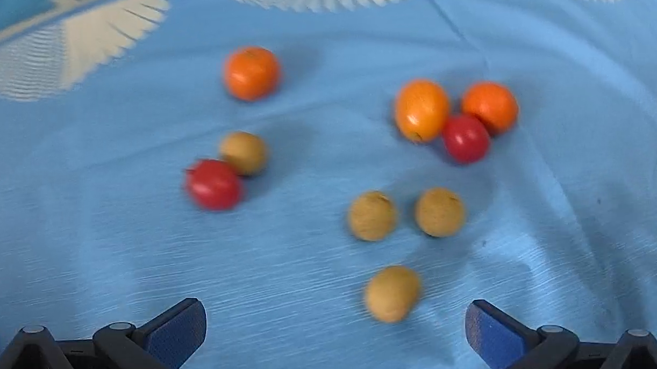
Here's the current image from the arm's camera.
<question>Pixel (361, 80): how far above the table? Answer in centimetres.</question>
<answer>0</answer>
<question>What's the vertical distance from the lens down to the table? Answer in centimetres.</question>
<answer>19</answer>
